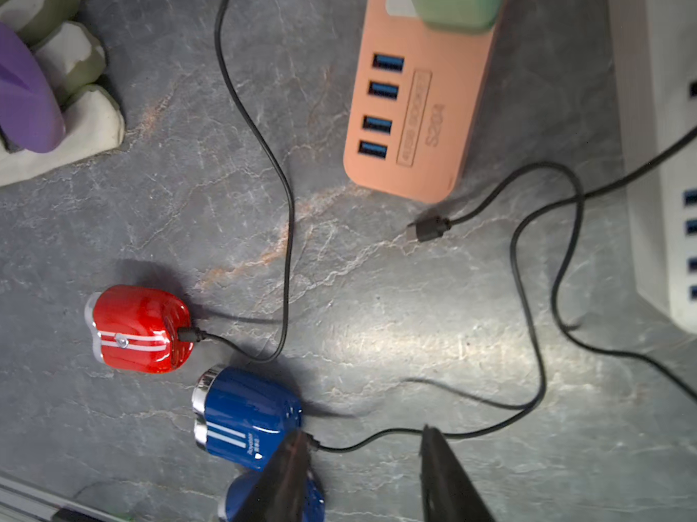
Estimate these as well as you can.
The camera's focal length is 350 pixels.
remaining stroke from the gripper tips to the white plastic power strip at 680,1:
6.1 centimeters
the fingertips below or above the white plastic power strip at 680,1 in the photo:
below
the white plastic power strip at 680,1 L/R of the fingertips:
right
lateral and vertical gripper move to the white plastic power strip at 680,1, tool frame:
9.4 centimeters to the right; 10.5 centimeters up
